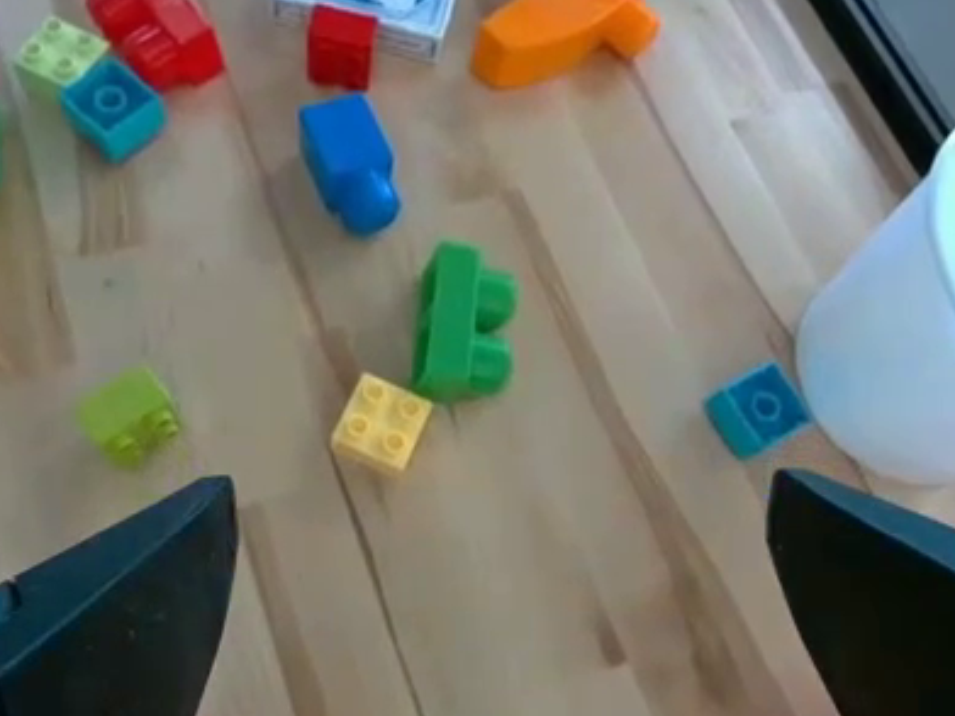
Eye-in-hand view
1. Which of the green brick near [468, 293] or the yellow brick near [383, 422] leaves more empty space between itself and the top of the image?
The yellow brick.
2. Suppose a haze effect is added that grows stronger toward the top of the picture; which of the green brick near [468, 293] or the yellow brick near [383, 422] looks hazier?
The green brick.
